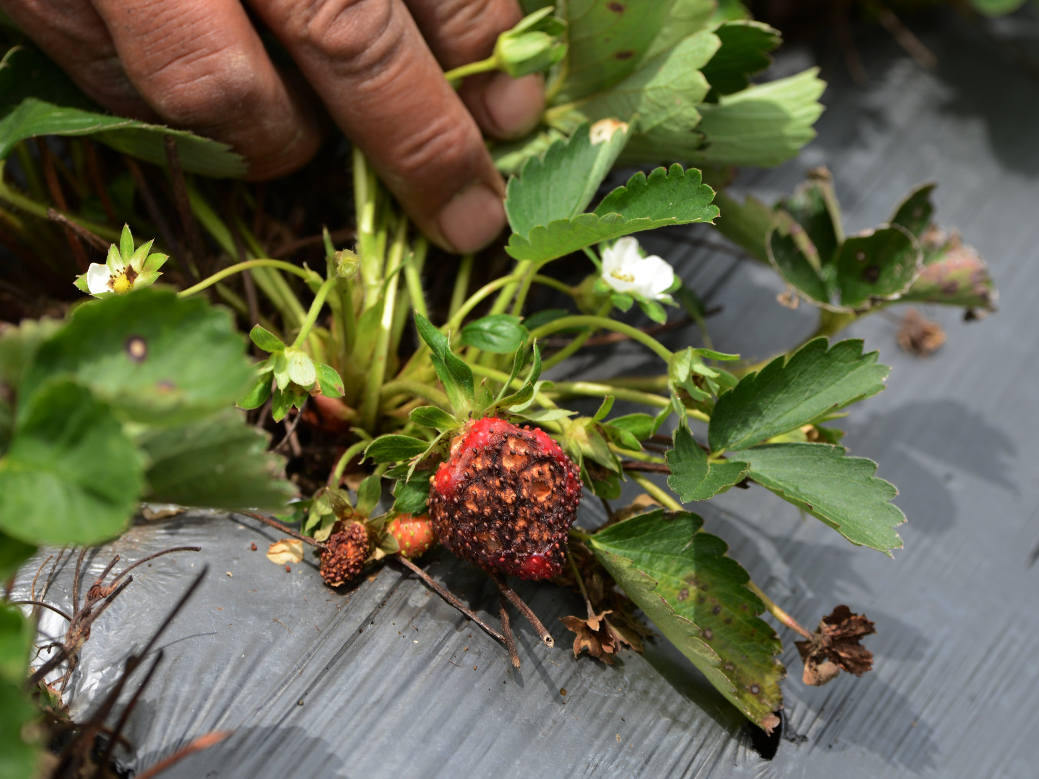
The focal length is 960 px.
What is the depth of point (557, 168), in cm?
22.5
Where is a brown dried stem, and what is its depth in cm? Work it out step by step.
Pixel: (450, 597)
Edges: (397, 555), (507, 645)
Apparent size = √((507 − 397)² + (645 − 555)²) = 142 px
Actual size ≈ 3.1 cm
Distance = focal length × actual size / apparent size = 960 × 3.1 / 142 = 21.0 cm
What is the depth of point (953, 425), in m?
0.29
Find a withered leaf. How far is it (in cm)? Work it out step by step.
Pixel: (836, 647)
Edges: (804, 682), (866, 618)
Apparent size = √((866 − 804)² + (682 − 618)²) = 89 px
Actual size ≈ 2.0 cm
Distance = focal length × actual size / apparent size = 960 × 2.0 / 89 = 21.6 cm
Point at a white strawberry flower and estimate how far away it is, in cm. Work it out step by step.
Pixel: (122, 268)
Edges: (79, 288), (163, 254)
Apparent size = √((163 − 79)² + (288 − 254)²) = 91 px
Actual size ≈ 1.9 cm
Distance = focal length × actual size / apparent size = 960 × 1.9 / 91 = 20.0 cm
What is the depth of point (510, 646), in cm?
20.5
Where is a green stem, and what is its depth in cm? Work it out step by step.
Pixel: (383, 331)
Edges: (367, 428), (402, 216)
Apparent size = √((402 − 367)² + (428 − 216)²) = 215 px
Actual size ≈ 5.2 cm
Distance = focal length × actual size / apparent size = 960 × 5.2 / 215 = 23.2 cm
